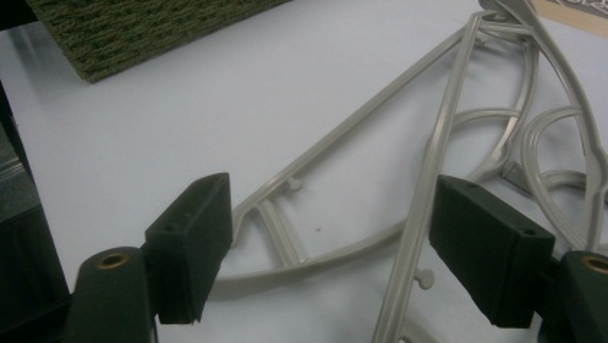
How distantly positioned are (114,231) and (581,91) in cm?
35.5

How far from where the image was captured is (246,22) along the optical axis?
1.194ft

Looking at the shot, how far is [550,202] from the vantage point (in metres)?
0.19

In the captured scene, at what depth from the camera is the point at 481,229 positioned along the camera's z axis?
0.08 metres

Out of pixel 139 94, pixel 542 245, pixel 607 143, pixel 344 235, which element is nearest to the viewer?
pixel 542 245

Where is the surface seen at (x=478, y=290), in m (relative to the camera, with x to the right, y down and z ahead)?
(0.044, 0.030, 0.079)

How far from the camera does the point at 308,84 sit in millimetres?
290

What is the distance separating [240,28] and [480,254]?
35.4cm

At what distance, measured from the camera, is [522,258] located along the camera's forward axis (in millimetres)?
68

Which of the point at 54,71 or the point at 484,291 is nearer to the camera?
the point at 484,291

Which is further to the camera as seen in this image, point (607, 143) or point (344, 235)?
point (607, 143)

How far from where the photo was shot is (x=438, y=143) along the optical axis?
22.1 cm

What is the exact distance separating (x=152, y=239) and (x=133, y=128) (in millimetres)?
230

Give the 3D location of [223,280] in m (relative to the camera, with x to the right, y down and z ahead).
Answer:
(-0.045, 0.060, 0.174)

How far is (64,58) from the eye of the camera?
0.33m

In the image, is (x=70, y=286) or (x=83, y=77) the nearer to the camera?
(x=70, y=286)

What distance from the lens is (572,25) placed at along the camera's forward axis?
0.34 metres

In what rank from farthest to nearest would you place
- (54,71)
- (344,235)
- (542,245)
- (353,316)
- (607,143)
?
(54,71) > (607,143) > (344,235) > (353,316) > (542,245)

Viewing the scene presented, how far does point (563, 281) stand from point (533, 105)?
0.25 m

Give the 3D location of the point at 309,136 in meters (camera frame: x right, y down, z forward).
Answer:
(0.005, -0.028, 0.249)

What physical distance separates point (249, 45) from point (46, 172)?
21.6cm

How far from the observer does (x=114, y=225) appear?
0.21m

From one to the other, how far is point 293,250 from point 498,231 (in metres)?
0.13
